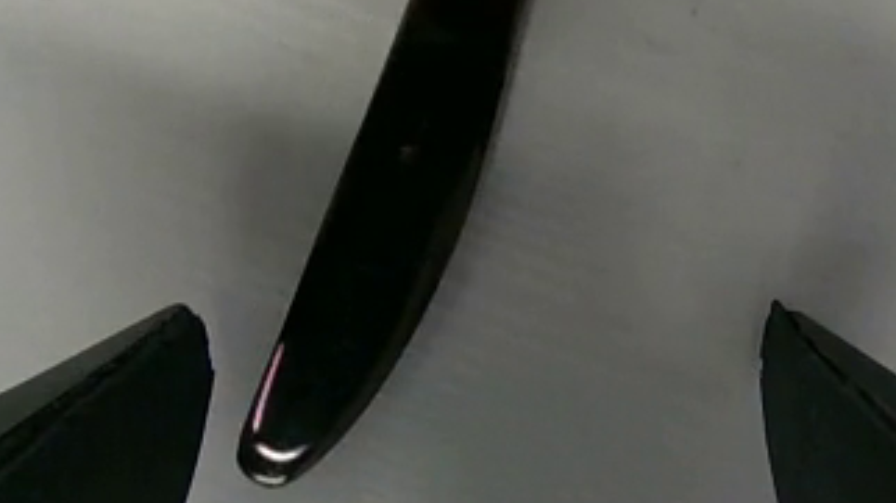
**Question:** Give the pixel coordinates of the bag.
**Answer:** The camera can't see the bag from here.

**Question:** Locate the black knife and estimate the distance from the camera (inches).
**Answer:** (452, 48), 5 inches

